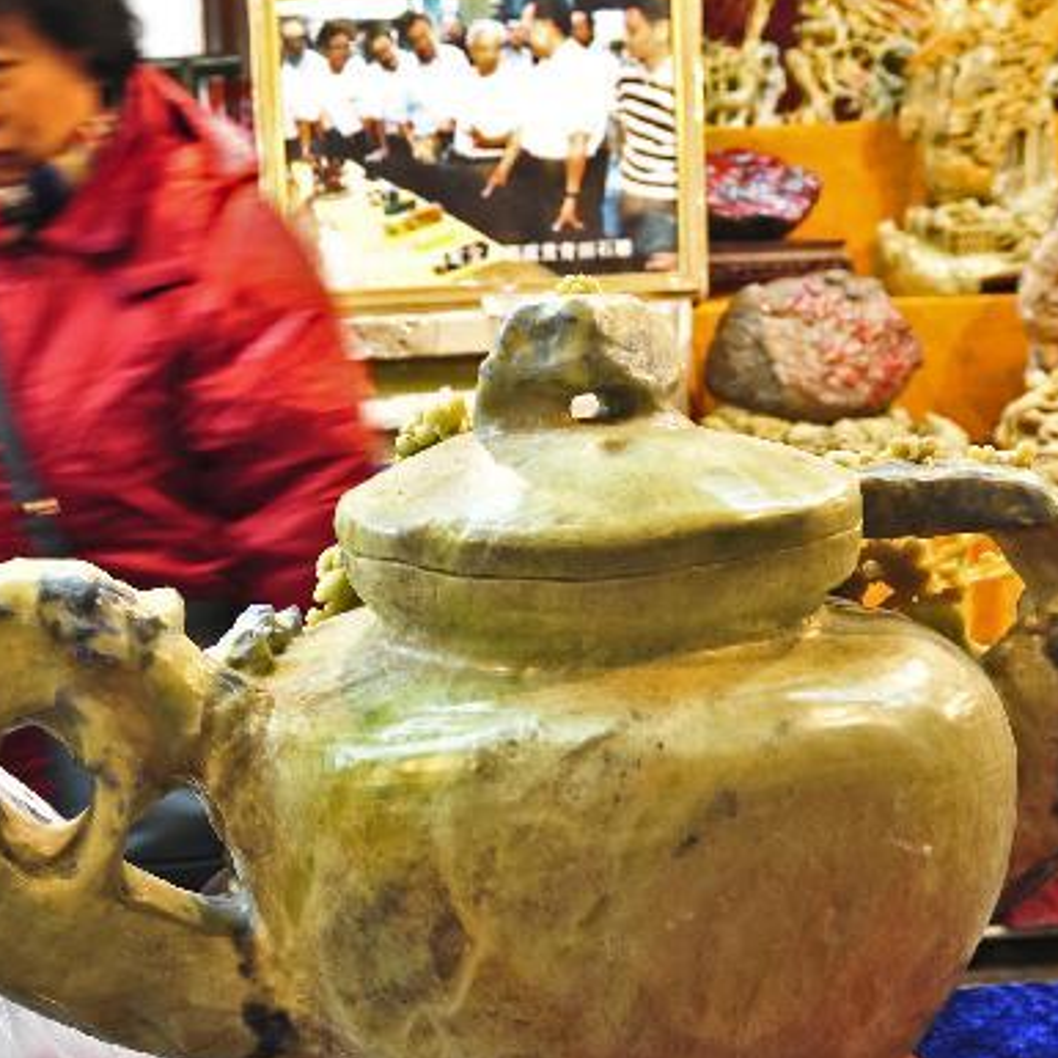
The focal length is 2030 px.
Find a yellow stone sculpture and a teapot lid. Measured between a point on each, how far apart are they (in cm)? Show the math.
Yellow stone sculpture: at (572, 781), depth ≈ 69.3 cm
Teapot lid: at (592, 465), depth ≈ 71.8 cm
Offset in the image plane ≈ 11.0 cm
Depth offset = 71.8 - 69.3 = 2.5 cm
Distance = √(offset in the image plane² + depth offset²) = √(11.0² + 2.5²) = 11.3 cm
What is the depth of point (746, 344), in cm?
193.8
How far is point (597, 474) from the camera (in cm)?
71.3
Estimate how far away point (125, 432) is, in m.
1.080
